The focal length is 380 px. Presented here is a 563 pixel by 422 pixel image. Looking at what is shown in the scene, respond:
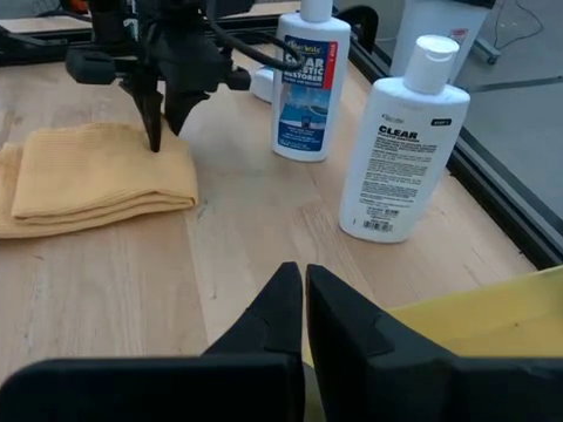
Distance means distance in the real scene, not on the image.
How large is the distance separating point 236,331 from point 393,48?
278.5 centimetres

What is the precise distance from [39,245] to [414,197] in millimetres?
336

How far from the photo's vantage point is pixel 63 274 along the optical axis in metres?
0.316

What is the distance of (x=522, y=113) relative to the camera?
2.198 metres

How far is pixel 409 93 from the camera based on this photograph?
0.850ft

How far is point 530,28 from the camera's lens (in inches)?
120.23

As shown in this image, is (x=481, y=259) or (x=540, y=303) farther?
(x=481, y=259)

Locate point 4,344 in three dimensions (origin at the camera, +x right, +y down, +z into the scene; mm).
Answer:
(-208, 100, 272)

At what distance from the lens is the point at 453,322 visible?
0.283 metres

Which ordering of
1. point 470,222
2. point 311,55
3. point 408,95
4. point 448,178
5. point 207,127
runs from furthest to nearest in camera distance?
point 207,127 → point 448,178 → point 470,222 → point 311,55 → point 408,95

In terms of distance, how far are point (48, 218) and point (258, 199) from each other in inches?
7.88

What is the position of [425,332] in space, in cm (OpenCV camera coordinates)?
(10.4, 8.8, 27.9)

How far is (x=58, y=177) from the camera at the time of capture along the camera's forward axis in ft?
1.227

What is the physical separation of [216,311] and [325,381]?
9.27 inches

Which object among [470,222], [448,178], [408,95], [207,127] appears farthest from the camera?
[207,127]

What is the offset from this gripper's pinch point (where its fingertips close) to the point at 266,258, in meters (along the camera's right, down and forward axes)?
(-0.019, 0.023, 0.234)

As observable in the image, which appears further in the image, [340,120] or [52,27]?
[52,27]

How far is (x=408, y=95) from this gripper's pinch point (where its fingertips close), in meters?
0.195

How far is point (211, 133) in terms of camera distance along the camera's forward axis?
1.537 feet

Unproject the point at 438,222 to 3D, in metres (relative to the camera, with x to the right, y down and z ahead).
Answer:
(0.157, 0.011, 0.388)

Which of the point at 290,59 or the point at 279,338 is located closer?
the point at 279,338

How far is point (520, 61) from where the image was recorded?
8.717 ft

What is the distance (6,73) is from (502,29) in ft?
11.422

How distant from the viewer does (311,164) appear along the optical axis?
1.435ft

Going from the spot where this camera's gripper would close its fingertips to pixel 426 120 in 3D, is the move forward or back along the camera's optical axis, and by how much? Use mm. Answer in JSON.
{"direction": "forward", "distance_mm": 159}

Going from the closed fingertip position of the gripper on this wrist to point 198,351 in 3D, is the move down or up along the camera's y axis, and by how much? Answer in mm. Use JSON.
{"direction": "down", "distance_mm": 85}

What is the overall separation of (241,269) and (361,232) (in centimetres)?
11.7
